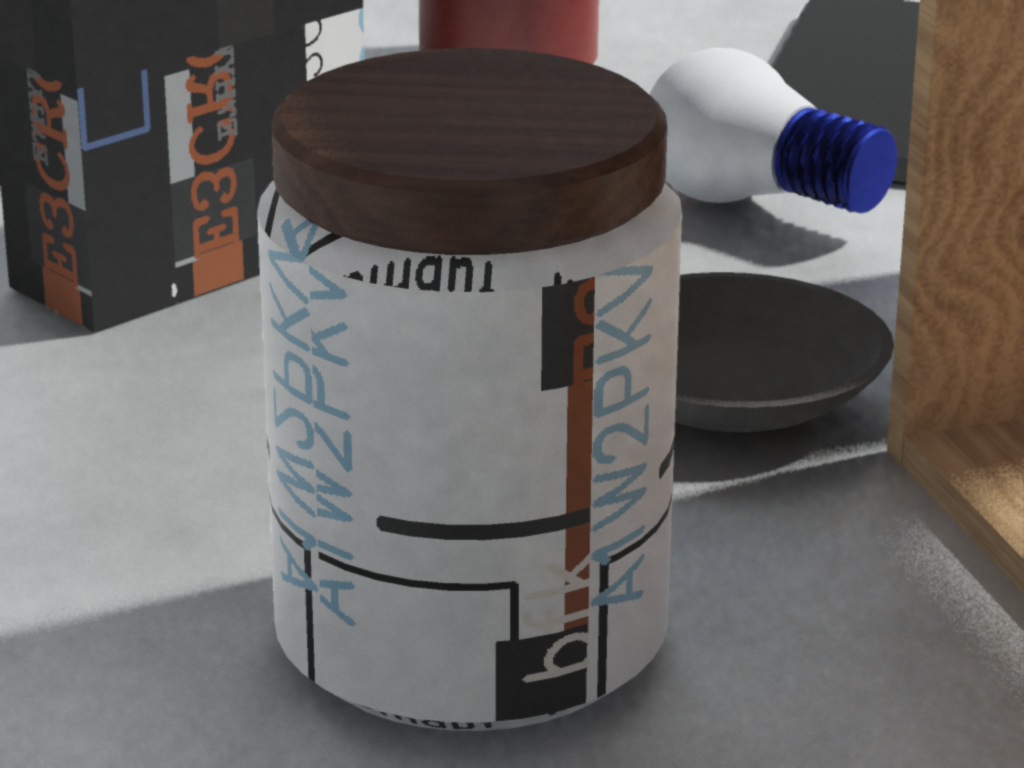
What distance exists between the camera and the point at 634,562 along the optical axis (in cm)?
53.5

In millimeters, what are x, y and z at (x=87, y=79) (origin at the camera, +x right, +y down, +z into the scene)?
(-108, -77, 680)

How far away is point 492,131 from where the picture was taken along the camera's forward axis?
1.671 ft

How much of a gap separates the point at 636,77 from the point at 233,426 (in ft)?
0.912

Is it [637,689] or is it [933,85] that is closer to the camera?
[637,689]

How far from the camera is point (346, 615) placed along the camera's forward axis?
0.531m

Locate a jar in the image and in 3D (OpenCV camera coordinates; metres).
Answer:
(470, 383), at (-0.008, 0.000, 0.500)

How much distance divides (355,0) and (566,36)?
0.477 ft

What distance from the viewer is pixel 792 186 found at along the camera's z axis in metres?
0.763

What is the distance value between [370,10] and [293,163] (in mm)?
458

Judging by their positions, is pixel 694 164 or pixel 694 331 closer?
pixel 694 331

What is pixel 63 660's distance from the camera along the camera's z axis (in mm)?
564

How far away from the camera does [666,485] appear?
0.542 metres

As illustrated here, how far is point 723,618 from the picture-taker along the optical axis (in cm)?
58.0

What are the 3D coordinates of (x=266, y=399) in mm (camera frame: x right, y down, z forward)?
(-50, 3, 540)

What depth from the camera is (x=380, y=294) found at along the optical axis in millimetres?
495

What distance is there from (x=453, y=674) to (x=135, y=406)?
6.82 inches

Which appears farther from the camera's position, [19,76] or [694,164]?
[694,164]

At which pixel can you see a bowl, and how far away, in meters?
(770, 351), 0.691 meters
